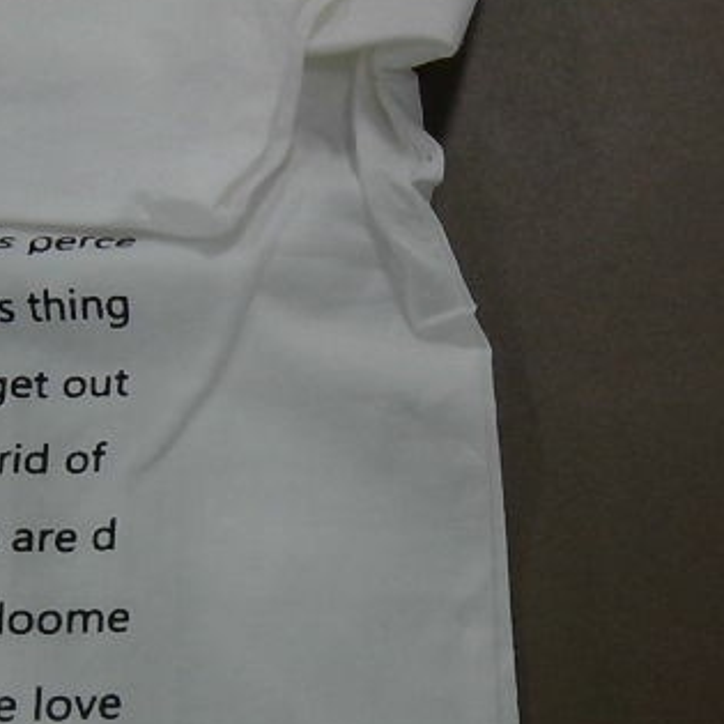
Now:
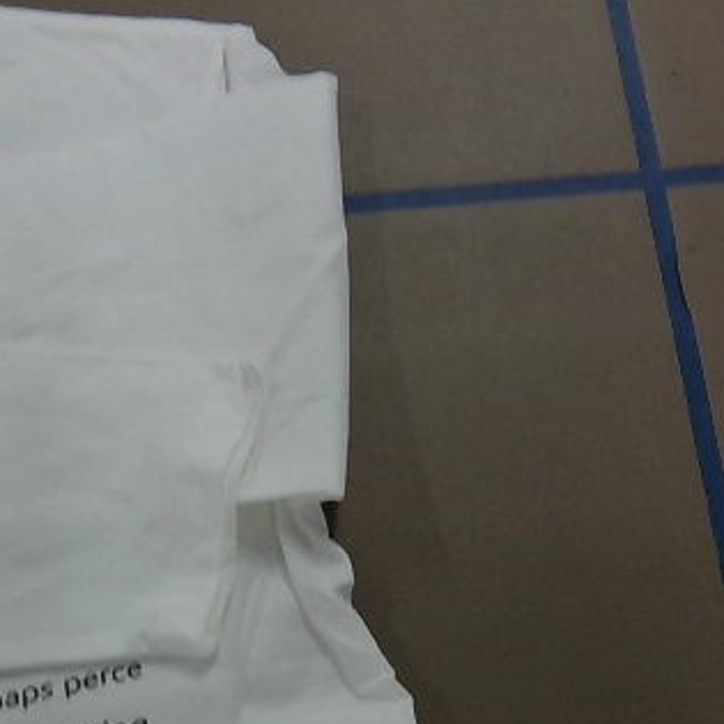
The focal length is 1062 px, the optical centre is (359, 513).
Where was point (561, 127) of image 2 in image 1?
out of view
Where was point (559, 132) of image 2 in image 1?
out of view
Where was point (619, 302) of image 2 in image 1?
out of view
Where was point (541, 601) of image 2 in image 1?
out of view
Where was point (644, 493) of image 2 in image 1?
out of view
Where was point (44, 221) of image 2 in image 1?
out of view
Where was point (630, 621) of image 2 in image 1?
out of view
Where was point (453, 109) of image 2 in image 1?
out of view
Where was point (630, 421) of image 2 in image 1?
out of view
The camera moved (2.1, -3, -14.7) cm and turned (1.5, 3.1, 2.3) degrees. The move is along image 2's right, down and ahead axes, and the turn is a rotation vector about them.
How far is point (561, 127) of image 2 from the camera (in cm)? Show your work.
Match in image 1: out of view, so can't triangulate
Depth: about 50.7 cm
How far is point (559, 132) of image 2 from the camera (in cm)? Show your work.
Match in image 1: out of view, so can't triangulate
Depth: about 50.7 cm
